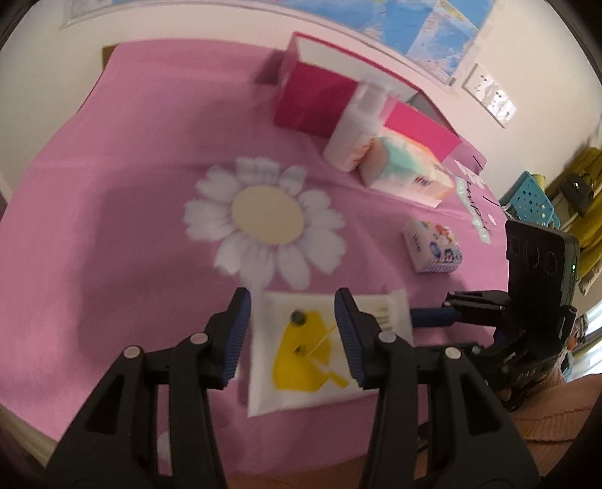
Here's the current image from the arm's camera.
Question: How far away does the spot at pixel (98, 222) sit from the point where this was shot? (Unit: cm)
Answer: 13.5 cm

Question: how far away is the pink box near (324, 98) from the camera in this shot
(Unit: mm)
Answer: 237 mm

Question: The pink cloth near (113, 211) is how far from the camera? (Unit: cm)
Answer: 14.5 cm

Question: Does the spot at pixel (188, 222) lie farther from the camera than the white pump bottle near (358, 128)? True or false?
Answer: false

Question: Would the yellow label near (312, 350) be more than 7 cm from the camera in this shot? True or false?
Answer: true

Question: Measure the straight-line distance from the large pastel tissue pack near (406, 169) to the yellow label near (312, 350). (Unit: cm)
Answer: 20.4 cm

